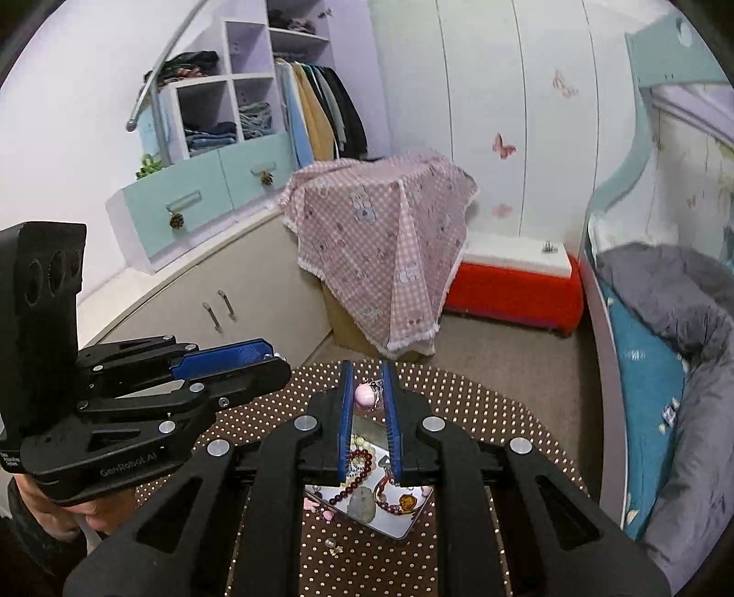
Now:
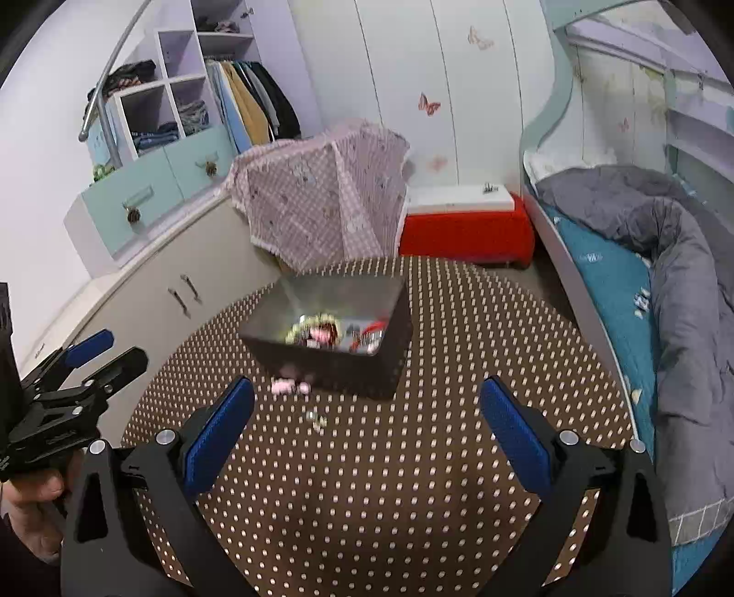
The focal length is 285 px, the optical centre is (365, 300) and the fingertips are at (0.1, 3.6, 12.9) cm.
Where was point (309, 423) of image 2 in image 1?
[326, 547]
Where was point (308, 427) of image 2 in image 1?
[325, 550]
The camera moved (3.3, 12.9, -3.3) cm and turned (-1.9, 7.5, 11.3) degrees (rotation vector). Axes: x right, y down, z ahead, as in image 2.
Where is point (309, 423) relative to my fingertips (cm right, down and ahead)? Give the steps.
In image 1: (326, 547)
Lens distortion: too large to triangulate
Depth ≈ 23.6 cm
Right of the camera ≈ -5.1 cm
Down from the camera ≈ 11.1 cm
Offset = (right, down, depth) - fingertips = (-5.1, 11.1, 23.6) - (0.1, 3.6, 12.9) = (-5.2, 7.5, 10.7) cm
Between the fingers? no
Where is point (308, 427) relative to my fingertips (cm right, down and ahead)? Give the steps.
In image 1: (325, 550)
Lens distortion: too large to triangulate
Depth ≈ 23.3 cm
Right of the camera ≈ -5.1 cm
Down from the camera ≈ 11.4 cm
Offset = (right, down, depth) - fingertips = (-5.1, 11.4, 23.3) - (0.1, 3.6, 12.9) = (-5.2, 7.8, 10.4) cm
Between the fingers? no
